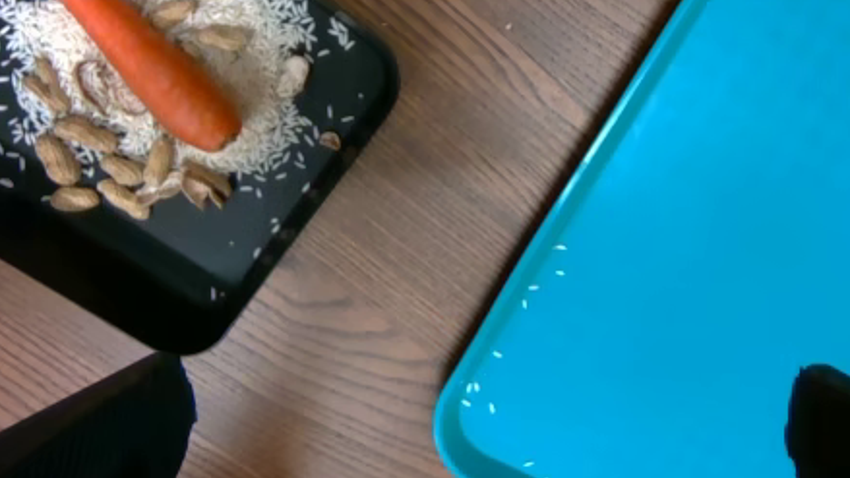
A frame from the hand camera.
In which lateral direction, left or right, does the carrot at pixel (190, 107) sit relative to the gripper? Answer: Left, that's it.
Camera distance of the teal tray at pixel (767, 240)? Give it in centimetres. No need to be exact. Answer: Its depth is about 35 centimeters.
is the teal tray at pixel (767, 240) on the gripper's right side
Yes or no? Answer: yes
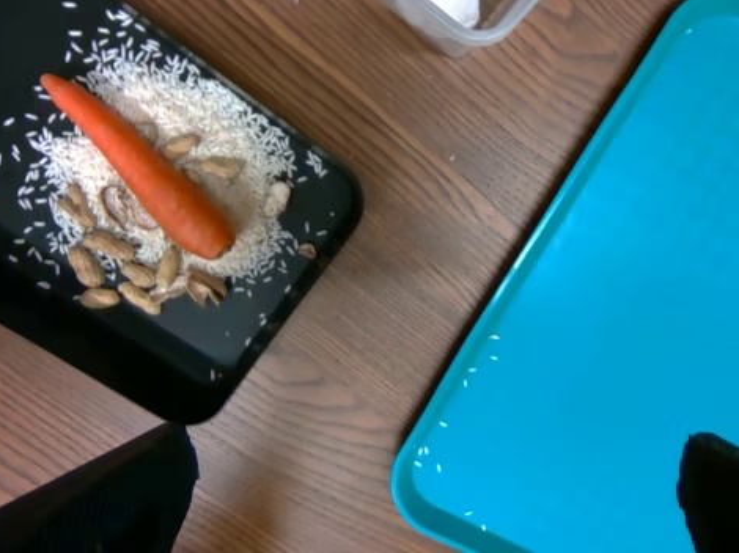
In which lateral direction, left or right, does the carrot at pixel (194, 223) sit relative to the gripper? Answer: Left, that's it.
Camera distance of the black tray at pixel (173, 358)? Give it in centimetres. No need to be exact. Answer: Its depth is about 33 centimeters.
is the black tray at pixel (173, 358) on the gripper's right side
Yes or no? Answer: no
